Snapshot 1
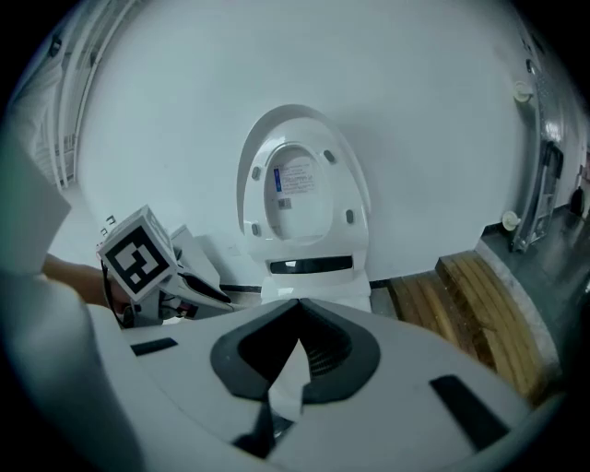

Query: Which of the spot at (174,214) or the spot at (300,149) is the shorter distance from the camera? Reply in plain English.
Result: Between the spot at (300,149) and the spot at (174,214), the nearer to the camera turns out to be the spot at (300,149).
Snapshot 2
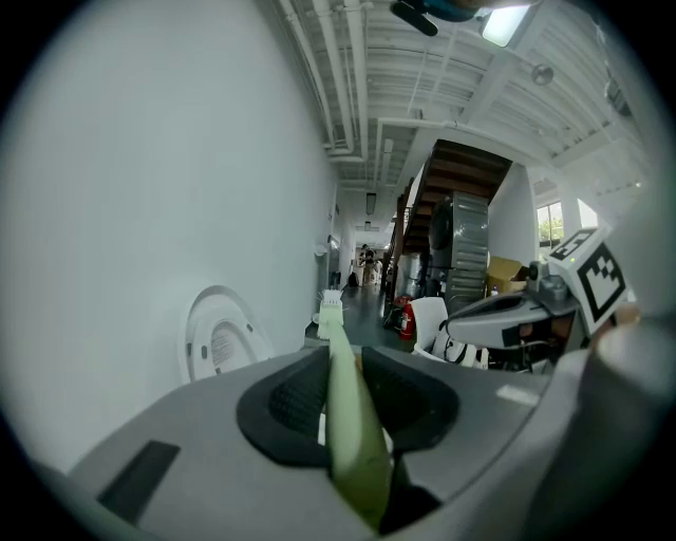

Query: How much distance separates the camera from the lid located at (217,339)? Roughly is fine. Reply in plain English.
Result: The range from the camera to the lid located at (217,339) is 46 cm.
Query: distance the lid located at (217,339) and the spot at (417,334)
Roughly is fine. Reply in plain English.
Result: The lid located at (217,339) and the spot at (417,334) are 120 cm apart.
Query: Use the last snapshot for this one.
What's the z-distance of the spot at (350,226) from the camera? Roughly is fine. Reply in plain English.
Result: The spot at (350,226) lies at roughly 384 cm from the camera.
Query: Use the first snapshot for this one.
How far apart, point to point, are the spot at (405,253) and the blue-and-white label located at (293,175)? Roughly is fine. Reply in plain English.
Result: Measured in 3D, the distance from the spot at (405,253) to the blue-and-white label located at (293,175) is 72 cm.
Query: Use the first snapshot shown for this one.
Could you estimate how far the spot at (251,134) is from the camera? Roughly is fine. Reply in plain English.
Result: The z-distance from the camera to the spot at (251,134) is 38 cm.
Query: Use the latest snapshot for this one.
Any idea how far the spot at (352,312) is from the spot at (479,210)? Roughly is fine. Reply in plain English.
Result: The Euclidean distance from the spot at (352,312) to the spot at (479,210) measures 229 cm.
